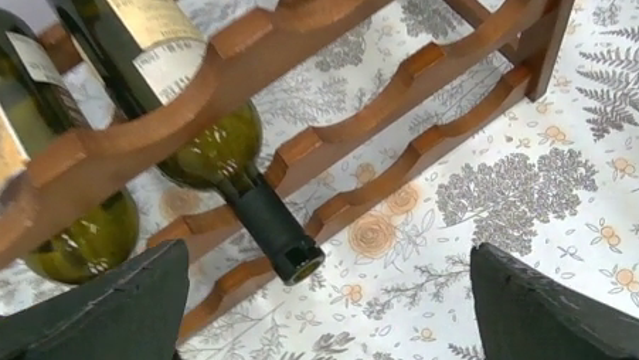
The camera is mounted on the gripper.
From the wrist camera's view, if the gripper slides right, is it moving toward or away from the bottle at (6, 94)? Away from.
If a printer prints this photo starting from its top edge, which of the bottle at (6, 94) or the scalloped rail at (305, 156) gets printed first? The bottle.
If y counts upward from the bottom of the image, does min(y of the bottle at (6, 94), y of the scalloped rail at (305, 156)) equal the y of the bottle at (6, 94)? No.
Measured horizontally, which side edge of the photo is a longer distance from the bottle at (6, 94): right or left? Right.
